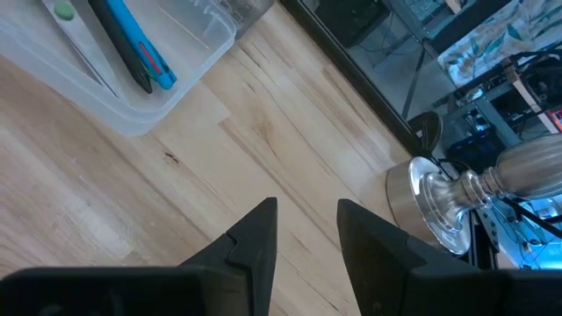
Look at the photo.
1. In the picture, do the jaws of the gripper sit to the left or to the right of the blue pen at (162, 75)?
Right.
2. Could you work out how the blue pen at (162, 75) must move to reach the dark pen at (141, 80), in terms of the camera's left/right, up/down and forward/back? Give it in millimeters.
Left by 13 millimetres, down by 5 millimetres, back by 4 millimetres.
